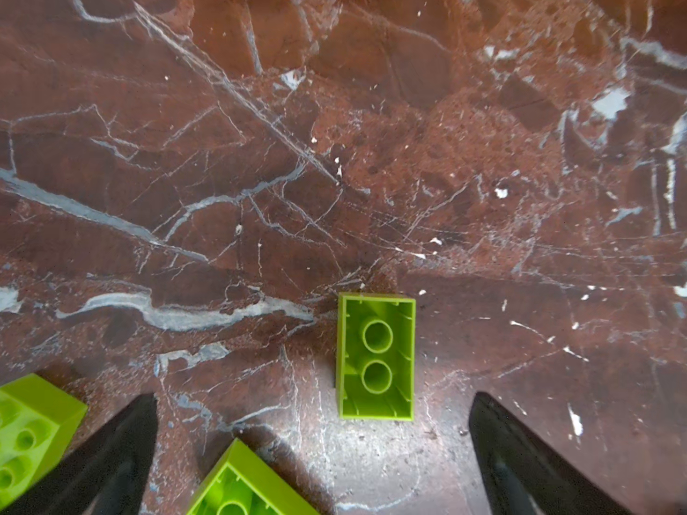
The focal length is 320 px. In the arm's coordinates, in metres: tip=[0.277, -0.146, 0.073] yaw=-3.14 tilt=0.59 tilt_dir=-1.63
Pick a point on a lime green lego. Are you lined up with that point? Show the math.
Lime green lego: at (28, 421)
Going straight down, the gripper lands at: (304, 360)
Offset right in the picture ≈ -0.118 m
Offset up in the picture ≈ -0.018 m
Picture right, in the arm's axes = (cos(yaw), sin(yaw)) = (cos(-3.14), sin(-3.14)) = (-1.000, -0.002)
Picture up, in the arm's axes = (-sin(yaw), cos(yaw)) = (0.002, -1.000)
Move = offset right * picture right + offset up * picture up = -0.118 * (-1.000, -0.002) + (-0.018) * (0.002, -1.000) = (0.118, 0.018) m
Goal = tip + move = (0.277, -0.146) + (0.118, 0.018) = (0.395, -0.128) m
Length of the move = sqrt(0.118^2 + 0.018^2) = 0.119 m
Lined up (within 0.02 m)? 0.119 >= 0.02, so no
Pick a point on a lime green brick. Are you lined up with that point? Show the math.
Lime green brick: at (244, 489)
Going straight down, the gripper lands at: (304, 360)
Offset right in the picture ≈ -0.026 m
Offset up in the picture ≈ -0.046 m
Picture right, in the arm's axes = (cos(yaw), sin(yaw)) = (cos(-3.14), sin(-3.14)) = (-1.000, -0.002)
Picture up, in the arm's axes = (-sin(yaw), cos(yaw)) = (0.002, -1.000)
Move = offset right * picture right + offset up * picture up = -0.026 * (-1.000, -0.002) + (-0.046) * (0.002, -1.000) = (0.026, 0.046) m
Goal = tip + move = (0.277, -0.146) + (0.026, 0.046) = (0.303, -0.100) m
Length of the move = sqrt(0.026^2 + 0.046^2) = 0.053 m
Lined up (within 0.02 m)? 0.053 >= 0.02, so no
